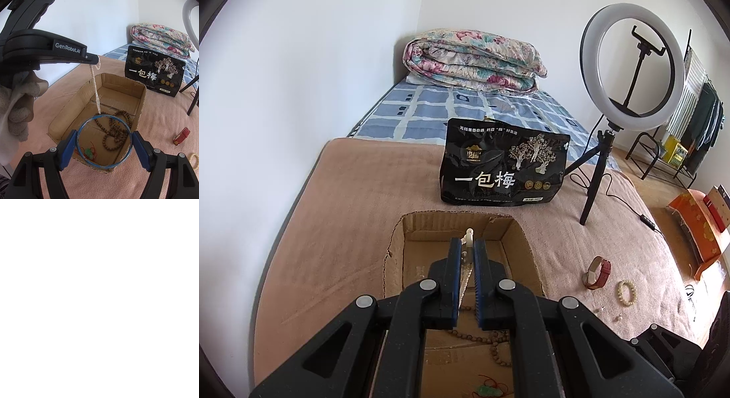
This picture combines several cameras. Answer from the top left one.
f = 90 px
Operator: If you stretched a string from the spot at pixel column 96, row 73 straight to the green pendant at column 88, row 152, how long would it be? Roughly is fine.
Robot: 14 inches
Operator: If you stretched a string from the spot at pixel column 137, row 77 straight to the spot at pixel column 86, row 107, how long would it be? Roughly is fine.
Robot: 9 inches
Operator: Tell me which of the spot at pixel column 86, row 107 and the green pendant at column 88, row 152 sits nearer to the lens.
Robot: the green pendant at column 88, row 152
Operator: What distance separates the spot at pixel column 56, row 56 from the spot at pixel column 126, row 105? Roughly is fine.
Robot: 10 inches
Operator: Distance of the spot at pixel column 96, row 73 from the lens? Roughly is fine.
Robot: 18 inches
